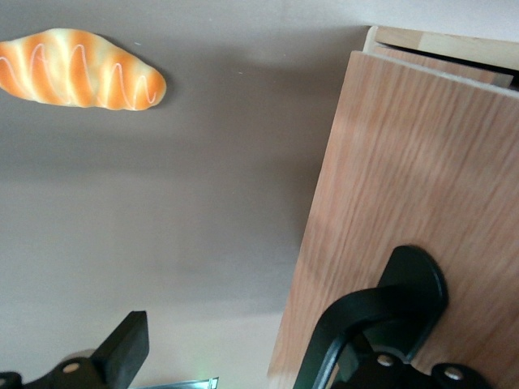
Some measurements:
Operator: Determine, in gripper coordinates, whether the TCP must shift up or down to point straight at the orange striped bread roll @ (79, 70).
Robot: up
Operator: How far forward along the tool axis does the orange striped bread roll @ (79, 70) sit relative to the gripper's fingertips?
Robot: 0.110 m
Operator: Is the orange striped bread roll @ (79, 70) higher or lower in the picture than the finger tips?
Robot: higher
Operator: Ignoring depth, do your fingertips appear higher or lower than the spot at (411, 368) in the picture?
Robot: higher
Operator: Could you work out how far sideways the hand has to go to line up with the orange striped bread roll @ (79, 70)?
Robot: left: 0.132 m
